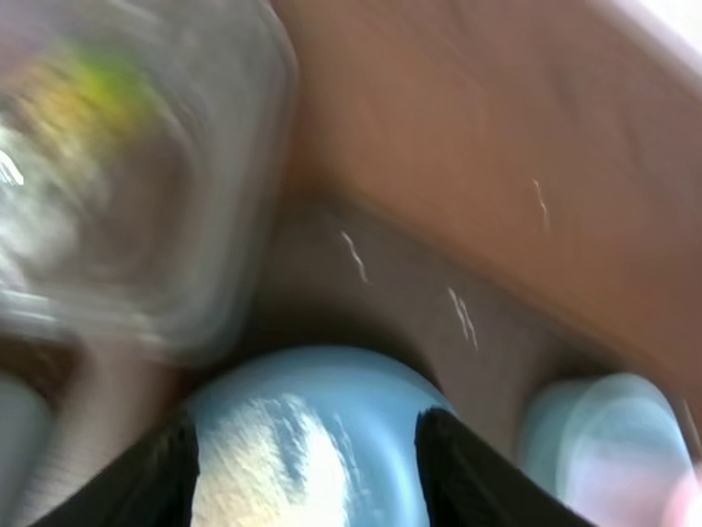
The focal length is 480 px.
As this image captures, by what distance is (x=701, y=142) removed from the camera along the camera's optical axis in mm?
460

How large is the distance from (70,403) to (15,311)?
51mm

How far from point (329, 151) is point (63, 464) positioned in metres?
0.217

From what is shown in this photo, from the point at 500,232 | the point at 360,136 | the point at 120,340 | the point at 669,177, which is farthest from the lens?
the point at 669,177

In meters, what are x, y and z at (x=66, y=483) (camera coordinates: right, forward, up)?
(-0.135, 0.212, -0.104)

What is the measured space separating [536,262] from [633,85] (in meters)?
0.192

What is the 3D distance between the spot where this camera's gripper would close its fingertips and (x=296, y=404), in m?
0.172

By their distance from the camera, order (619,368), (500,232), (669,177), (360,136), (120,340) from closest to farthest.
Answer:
(120,340)
(360,136)
(500,232)
(619,368)
(669,177)

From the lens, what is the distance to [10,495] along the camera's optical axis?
0.658ft

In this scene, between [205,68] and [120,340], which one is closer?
[120,340]

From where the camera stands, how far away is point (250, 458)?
0.806 ft

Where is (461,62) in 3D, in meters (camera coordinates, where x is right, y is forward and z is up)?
(0.076, 0.337, 0.140)

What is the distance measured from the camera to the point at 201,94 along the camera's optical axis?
0.252m

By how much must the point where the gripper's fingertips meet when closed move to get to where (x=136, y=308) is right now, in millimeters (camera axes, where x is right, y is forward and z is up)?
(-99, 136, 11)

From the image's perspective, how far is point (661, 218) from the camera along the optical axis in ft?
1.408

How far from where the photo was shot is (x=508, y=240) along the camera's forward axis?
1.138 ft

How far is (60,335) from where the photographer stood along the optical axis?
0.702 ft

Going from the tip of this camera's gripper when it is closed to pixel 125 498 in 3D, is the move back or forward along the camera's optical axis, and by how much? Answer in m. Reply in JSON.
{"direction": "back", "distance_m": 0.036}

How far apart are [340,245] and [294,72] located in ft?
0.346

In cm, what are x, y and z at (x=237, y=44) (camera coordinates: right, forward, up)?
(-6.5, 26.3, 12.4)

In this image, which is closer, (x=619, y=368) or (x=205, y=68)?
(x=205, y=68)

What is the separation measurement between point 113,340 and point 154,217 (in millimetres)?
65

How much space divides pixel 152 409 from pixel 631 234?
0.386 m

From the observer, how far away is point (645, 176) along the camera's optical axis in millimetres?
422

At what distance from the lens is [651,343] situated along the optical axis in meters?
0.412

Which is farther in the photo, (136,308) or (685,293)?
(685,293)

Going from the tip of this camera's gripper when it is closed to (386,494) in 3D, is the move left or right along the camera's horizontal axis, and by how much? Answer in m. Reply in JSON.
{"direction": "right", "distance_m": 0.030}
